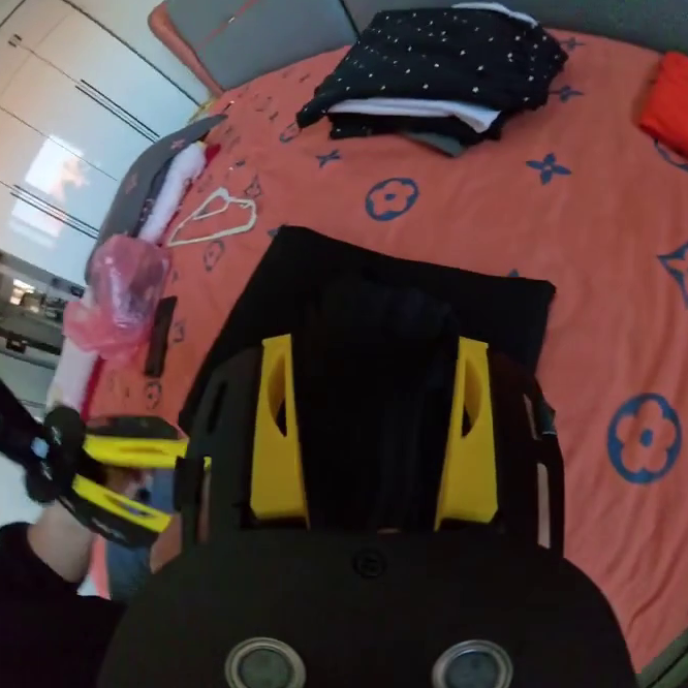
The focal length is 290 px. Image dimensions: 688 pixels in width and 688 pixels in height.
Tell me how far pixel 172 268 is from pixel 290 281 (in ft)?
1.548

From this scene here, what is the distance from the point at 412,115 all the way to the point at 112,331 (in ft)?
2.401

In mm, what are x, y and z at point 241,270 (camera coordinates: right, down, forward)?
(-171, -121, 456)

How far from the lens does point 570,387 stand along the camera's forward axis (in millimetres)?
188

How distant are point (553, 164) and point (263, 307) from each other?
0.390 m

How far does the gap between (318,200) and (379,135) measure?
14.5 centimetres

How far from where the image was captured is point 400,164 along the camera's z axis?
34.4 centimetres

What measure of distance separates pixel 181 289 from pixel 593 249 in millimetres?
691

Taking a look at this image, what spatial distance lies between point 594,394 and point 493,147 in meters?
0.300

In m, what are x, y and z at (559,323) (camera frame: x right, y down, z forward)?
(0.183, -0.016, 0.205)

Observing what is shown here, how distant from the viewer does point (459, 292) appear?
0.757ft

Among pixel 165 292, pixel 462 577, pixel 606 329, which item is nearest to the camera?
pixel 462 577

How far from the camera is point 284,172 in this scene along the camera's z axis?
0.480 meters

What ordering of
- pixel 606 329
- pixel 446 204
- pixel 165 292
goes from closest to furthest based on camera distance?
pixel 606 329
pixel 446 204
pixel 165 292

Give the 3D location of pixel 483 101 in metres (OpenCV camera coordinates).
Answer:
(0.155, -0.275, 0.235)

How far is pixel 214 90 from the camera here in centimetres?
104.2

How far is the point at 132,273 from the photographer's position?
568 millimetres

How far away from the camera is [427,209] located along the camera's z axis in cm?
30.5

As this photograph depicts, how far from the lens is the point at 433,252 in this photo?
0.288 metres

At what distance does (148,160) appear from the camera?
69.2 centimetres

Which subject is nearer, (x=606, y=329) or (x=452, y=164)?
(x=606, y=329)

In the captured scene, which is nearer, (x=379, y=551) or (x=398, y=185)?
(x=379, y=551)

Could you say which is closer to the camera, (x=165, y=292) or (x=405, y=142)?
(x=405, y=142)
